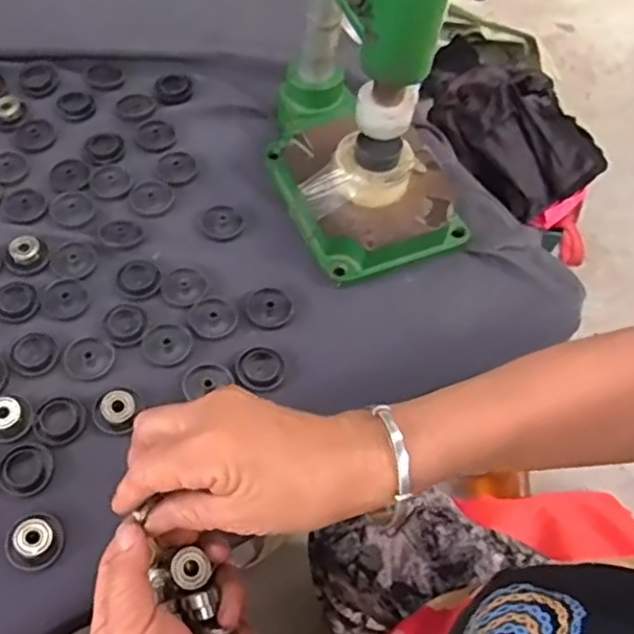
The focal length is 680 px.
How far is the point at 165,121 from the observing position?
23.02 inches

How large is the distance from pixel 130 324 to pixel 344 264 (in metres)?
0.16

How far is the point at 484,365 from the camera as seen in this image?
0.52 meters

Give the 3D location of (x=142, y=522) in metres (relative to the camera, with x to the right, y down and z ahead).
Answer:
(-0.090, 0.106, 0.337)

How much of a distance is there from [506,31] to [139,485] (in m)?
1.22

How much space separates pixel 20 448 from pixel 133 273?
0.15m

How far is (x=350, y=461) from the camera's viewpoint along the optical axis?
1.063 feet

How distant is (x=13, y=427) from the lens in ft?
1.39

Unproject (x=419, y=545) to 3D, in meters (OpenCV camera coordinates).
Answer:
(0.073, 0.167, 0.491)

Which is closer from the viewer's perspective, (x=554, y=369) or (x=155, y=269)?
(x=554, y=369)

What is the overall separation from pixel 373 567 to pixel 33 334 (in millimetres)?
297

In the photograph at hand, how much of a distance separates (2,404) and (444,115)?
0.81m

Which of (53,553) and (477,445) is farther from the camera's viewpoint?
(53,553)

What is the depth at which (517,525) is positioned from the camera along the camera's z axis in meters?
0.84

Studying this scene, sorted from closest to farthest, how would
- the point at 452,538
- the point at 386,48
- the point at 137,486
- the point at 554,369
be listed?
the point at 137,486, the point at 554,369, the point at 386,48, the point at 452,538

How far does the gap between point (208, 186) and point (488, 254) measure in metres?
0.23

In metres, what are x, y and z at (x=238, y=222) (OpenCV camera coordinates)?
(-0.062, -0.071, 0.532)

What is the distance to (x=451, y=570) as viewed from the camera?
1.601 ft

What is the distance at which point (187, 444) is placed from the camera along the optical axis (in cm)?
30.0

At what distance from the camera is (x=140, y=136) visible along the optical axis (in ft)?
1.88

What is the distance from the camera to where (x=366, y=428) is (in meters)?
0.34

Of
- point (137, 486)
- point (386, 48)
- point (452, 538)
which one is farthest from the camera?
point (452, 538)
